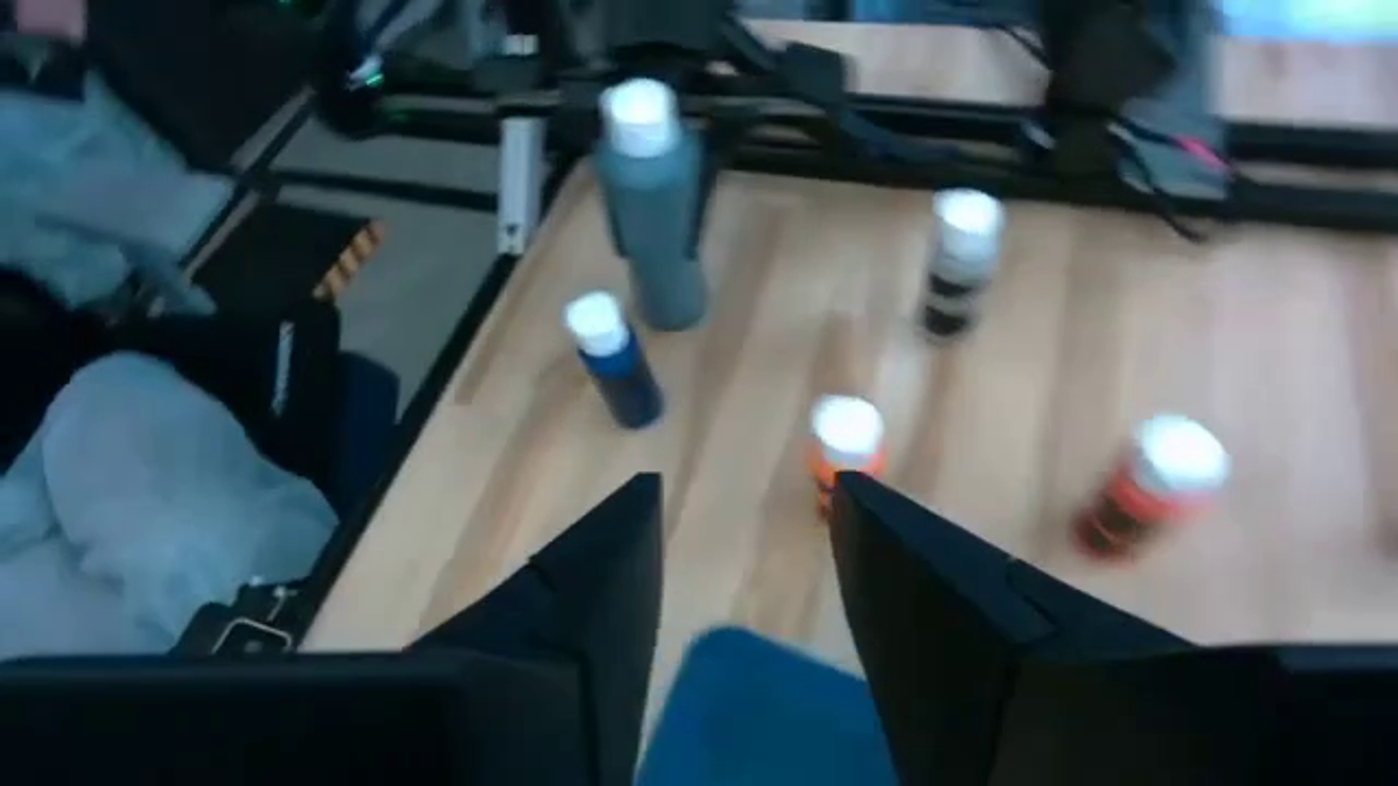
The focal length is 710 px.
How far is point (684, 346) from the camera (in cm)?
46.4
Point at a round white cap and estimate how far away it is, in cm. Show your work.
Pixel: (638, 101)
Edge pixels: (641, 79), (641, 156)
Size in pixels = 156 - 79 = 77 px
Physical size ≈ 3.6 cm
Distance = focal length × physical size / size in pixels = 710 × 3.6 / 77 = 33.2 cm
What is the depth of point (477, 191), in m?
1.88
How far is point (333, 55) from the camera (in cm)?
60.7
